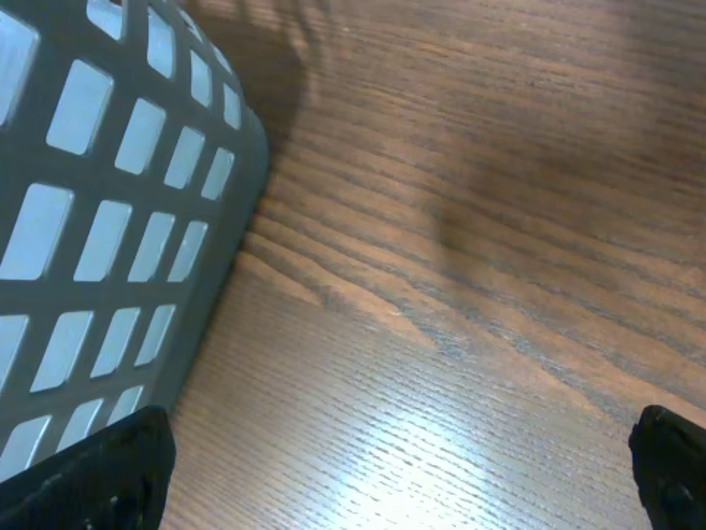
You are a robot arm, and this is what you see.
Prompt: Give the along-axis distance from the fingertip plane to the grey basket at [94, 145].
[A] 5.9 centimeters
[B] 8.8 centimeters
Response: A

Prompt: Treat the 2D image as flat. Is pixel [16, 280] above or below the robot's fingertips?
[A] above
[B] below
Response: A

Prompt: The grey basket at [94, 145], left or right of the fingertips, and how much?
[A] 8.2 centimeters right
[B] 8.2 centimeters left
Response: B

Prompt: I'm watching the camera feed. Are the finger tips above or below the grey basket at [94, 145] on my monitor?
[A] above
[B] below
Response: B

